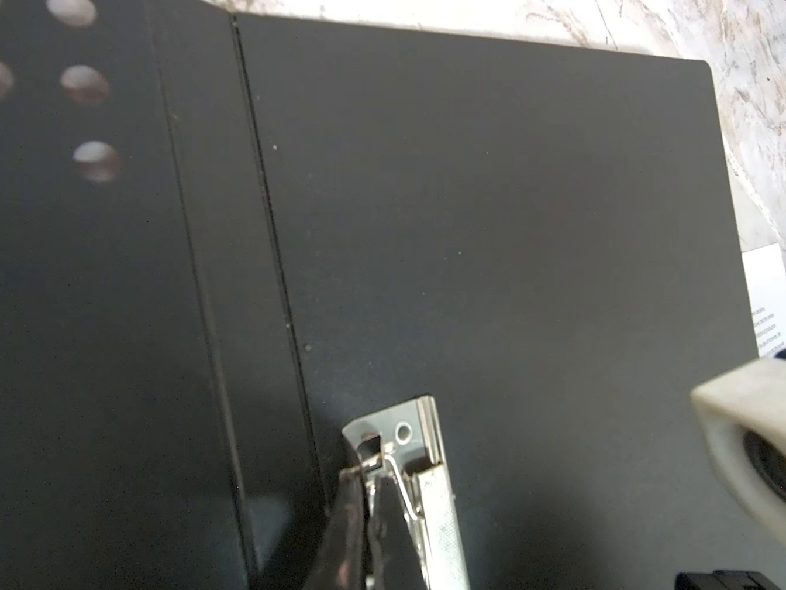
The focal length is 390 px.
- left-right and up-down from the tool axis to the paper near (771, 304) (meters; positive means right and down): (0.271, 0.043)
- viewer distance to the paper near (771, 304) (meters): 0.263
